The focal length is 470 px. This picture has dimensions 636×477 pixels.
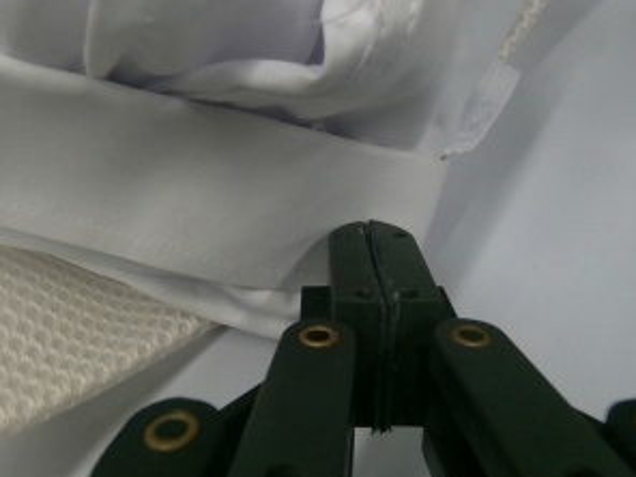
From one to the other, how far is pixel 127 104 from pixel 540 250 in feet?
0.351

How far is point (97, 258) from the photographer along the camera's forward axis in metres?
0.098

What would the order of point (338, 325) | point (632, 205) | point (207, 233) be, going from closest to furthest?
point (338, 325) < point (207, 233) < point (632, 205)

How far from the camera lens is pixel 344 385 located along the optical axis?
53 mm

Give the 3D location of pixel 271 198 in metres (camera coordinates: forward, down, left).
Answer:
(0.094, -0.008, 0.009)

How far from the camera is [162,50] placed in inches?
3.05

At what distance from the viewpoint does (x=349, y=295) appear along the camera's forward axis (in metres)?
0.069

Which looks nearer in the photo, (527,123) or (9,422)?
(9,422)

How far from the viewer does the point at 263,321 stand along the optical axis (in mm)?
106

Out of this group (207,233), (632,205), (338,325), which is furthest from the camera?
(632,205)

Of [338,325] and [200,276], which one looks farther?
[200,276]

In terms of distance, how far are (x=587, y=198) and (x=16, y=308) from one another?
15.1cm

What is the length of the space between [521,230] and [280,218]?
72 millimetres

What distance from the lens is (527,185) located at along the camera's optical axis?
0.136 metres

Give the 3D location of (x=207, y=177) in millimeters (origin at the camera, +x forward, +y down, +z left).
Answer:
(91, -12, 22)

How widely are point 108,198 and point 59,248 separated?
1.7 centimetres

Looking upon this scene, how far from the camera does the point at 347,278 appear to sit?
7.4 centimetres

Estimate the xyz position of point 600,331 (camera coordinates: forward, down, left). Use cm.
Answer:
(11.4, 2.3, -6.9)

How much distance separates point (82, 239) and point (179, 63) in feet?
0.131

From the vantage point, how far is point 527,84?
0.156 metres

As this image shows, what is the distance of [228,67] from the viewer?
0.079m

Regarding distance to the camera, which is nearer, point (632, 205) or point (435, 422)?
point (435, 422)
